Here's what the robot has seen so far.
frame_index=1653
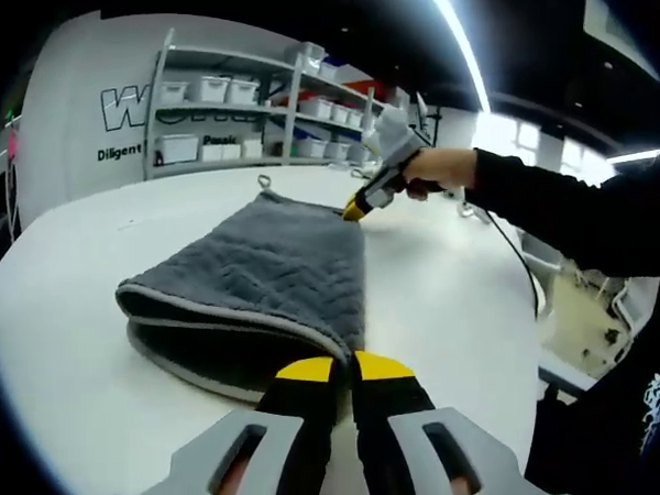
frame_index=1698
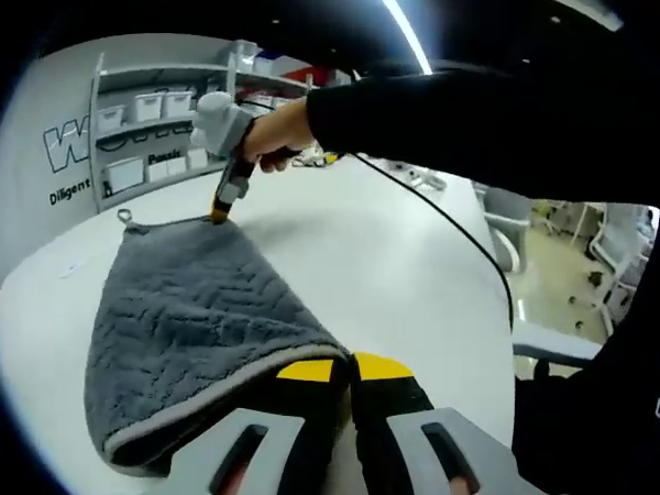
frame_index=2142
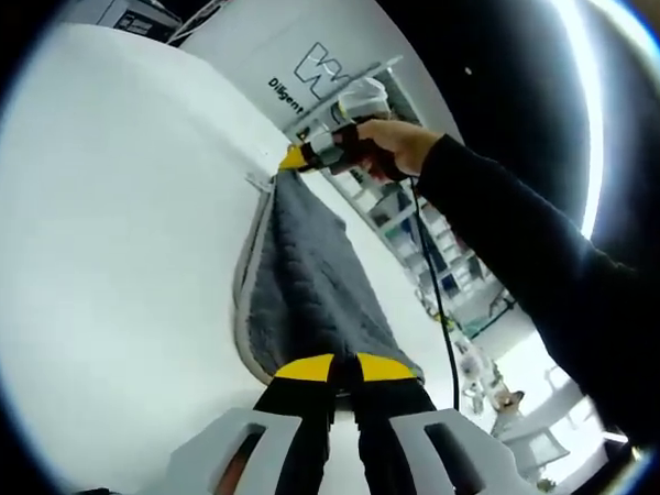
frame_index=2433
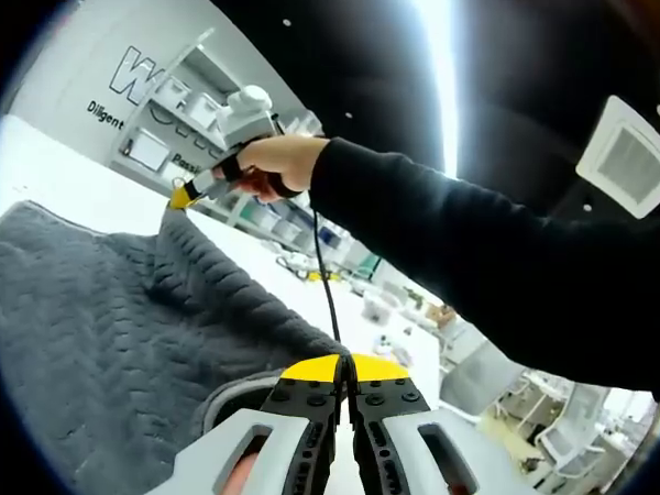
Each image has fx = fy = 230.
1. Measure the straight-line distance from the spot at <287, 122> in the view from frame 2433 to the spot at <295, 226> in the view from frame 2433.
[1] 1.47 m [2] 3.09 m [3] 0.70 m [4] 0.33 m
[1]
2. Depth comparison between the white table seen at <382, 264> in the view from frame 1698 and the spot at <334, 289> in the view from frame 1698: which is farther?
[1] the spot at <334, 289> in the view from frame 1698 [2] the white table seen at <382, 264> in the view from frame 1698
[2]
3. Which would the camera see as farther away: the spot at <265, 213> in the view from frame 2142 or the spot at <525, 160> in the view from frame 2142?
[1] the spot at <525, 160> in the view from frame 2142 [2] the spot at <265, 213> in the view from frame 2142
[1]
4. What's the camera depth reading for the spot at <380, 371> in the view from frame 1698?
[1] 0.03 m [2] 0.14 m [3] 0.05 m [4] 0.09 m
[4]
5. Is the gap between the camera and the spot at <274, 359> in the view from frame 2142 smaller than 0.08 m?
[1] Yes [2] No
[2]
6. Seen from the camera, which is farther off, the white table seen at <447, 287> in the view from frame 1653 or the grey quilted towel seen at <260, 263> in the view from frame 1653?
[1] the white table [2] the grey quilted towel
[1]
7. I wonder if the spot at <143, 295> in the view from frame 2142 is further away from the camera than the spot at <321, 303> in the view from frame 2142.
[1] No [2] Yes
[1]
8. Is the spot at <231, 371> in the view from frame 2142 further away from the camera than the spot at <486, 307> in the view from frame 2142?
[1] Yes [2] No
[2]
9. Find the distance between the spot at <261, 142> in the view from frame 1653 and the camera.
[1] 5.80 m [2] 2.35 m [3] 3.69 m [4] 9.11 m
[2]
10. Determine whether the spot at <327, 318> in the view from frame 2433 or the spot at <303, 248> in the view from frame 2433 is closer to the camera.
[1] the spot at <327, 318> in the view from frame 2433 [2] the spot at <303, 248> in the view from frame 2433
[1]
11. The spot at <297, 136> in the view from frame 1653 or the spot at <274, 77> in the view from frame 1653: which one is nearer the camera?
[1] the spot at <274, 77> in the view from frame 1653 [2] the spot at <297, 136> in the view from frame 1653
[1]
